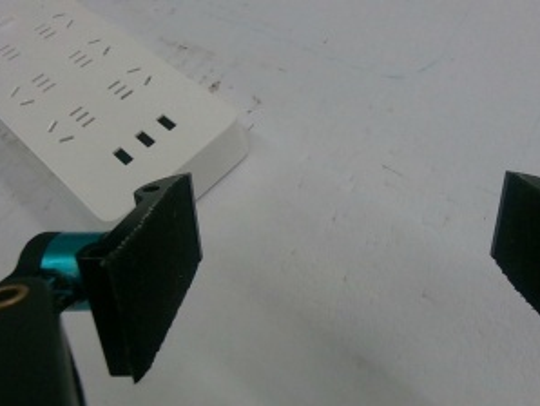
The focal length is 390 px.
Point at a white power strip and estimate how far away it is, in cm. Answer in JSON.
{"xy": [118, 122], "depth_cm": 20.3}
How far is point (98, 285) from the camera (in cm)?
7.1
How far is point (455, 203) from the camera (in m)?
0.204
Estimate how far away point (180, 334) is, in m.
0.182
